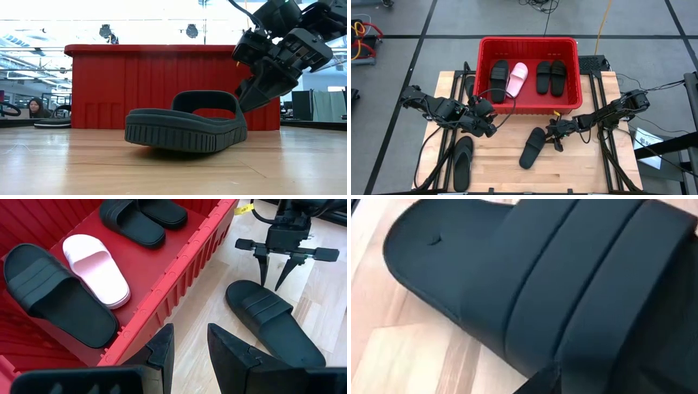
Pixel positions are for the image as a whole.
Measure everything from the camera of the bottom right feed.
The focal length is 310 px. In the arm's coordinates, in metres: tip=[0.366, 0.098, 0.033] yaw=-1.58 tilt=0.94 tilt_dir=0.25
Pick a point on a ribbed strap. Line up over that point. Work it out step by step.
Ribbed strap: pixel (591, 291)
Where the gripper would land: (594, 373)
Error right in the image ≈ 0.003 m
Error up in the image ≈ 0.027 m
Image right, in the arm's axes = (cos(yaw), sin(yaw)) = (cos(-1.58), sin(-1.58)) = (-0.009, -1.000)
Image up, in the arm's axes = (-sin(yaw), cos(yaw)) = (1.000, -0.009)
Move = error right * image right + error up * image up = 0.003 * (-0.009, -1.000) + 0.027 * (1.000, -0.009) = (0.027, -0.003) m
Goal = tip + move = (0.366, 0.098) + (0.027, -0.003) = (0.393, 0.095) m
Length of the move = sqrt(0.027^2 + (-0.003)^2) = 0.027 m
Already lined up (within 0.02 m)? 0.027 >= 0.02, so no
